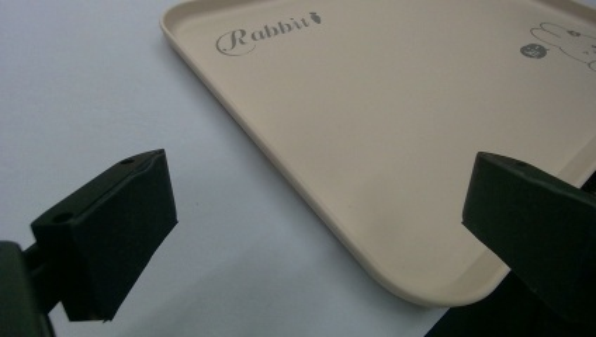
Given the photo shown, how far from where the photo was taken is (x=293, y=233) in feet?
0.484

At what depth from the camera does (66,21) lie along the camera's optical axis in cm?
23.9

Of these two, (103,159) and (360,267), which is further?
(103,159)

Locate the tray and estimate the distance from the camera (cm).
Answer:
[392, 127], 19.4 cm

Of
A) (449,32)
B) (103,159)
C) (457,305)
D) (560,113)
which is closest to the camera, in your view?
(457,305)

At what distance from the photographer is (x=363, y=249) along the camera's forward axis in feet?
0.434

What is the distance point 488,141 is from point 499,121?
24 mm

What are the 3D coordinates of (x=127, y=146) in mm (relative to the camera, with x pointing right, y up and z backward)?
(-96, 12, -171)

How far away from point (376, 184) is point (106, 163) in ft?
0.479

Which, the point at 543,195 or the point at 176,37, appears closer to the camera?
the point at 543,195

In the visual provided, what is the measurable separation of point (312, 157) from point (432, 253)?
77mm

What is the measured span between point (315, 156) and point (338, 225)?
4.8 centimetres

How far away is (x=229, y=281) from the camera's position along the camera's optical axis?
0.432 ft

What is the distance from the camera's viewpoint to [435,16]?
28.9 cm

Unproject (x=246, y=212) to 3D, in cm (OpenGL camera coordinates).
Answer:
(-2.6, -2.2, -15.2)

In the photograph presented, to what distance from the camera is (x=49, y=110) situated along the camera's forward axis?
182mm

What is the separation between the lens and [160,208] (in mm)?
86

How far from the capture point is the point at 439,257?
14.4cm
